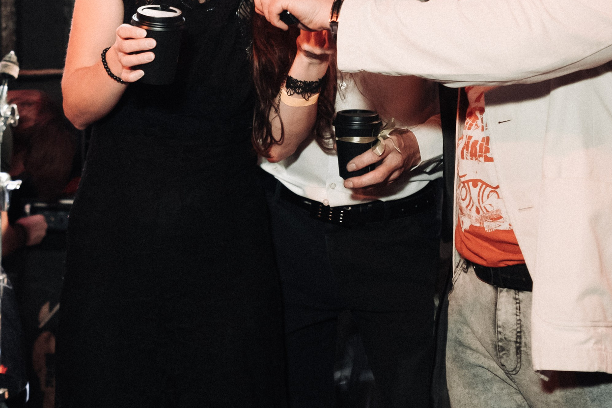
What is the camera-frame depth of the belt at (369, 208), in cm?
248.0
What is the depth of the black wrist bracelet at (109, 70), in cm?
215.0
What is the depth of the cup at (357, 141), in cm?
237.0
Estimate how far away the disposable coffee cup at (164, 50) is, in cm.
213.0
